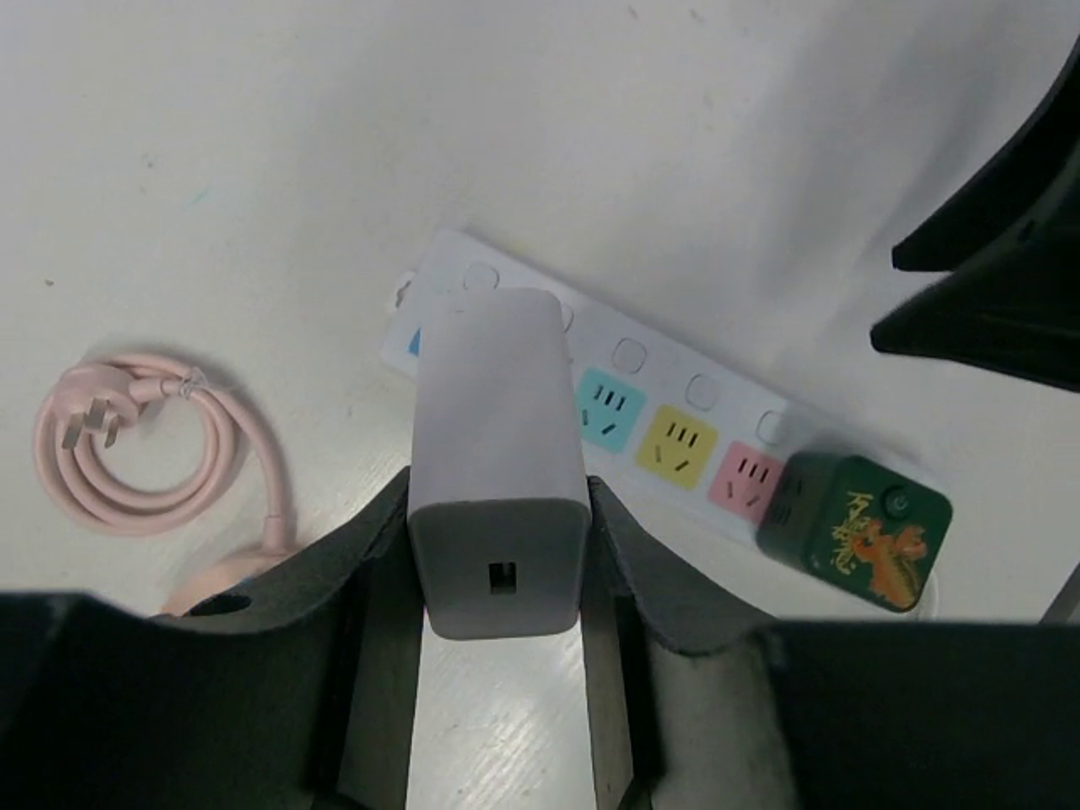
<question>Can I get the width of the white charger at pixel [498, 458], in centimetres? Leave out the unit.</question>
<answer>2.9</answer>
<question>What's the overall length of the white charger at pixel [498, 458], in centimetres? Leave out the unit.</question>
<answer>7.4</answer>
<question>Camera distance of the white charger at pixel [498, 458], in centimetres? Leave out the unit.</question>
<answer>11.5</answer>
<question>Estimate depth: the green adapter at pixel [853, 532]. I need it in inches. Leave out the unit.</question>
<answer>11.1</answer>
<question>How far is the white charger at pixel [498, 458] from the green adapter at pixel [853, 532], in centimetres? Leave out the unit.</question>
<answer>22.3</answer>
